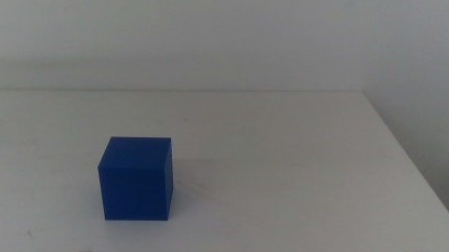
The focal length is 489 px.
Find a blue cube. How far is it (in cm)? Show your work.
Pixel: (137, 179)
Edges: (135, 137), (135, 220)
Size in the image = 220 - 137 = 83 px
Actual size ≈ 6.9 cm
Distance from the camera = focal length × actual size / size in the image = 489 × 6.9 / 83 = 40.7 cm
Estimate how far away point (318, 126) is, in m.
0.57
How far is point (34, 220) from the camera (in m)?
0.40
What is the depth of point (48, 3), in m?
0.60
